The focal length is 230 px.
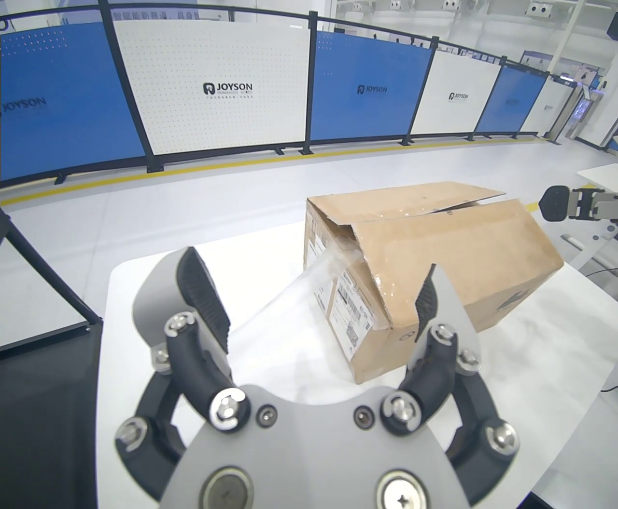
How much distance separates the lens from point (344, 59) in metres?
2.079

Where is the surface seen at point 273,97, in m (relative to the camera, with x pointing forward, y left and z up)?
(2.057, 0.388, 1.438)

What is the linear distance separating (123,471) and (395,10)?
5.505 metres

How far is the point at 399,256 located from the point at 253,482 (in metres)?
0.235

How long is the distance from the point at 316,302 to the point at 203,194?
5.619ft

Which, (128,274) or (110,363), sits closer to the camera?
(110,363)

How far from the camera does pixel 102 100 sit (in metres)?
1.565

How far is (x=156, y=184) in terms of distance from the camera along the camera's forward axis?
1.841 metres

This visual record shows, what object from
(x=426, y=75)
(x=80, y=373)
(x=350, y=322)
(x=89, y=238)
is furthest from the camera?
(x=426, y=75)

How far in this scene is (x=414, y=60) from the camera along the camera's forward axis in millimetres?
2351

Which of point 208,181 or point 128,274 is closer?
point 128,274

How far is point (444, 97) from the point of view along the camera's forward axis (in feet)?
9.305

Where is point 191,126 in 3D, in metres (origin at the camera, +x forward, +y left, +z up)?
(1.946, 1.073, 1.114)

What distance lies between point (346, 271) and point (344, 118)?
8.812 feet

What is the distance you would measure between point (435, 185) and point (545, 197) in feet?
0.578

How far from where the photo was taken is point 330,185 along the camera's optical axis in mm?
2078

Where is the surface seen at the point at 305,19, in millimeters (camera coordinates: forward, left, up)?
(1759, 87, 1913)

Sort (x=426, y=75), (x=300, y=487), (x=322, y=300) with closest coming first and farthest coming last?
(x=300, y=487) < (x=322, y=300) < (x=426, y=75)

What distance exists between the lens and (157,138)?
1.894 metres

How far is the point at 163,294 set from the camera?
87mm

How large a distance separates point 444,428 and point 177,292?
37.2 centimetres

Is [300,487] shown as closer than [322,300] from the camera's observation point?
Yes

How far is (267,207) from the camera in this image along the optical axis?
1708 mm
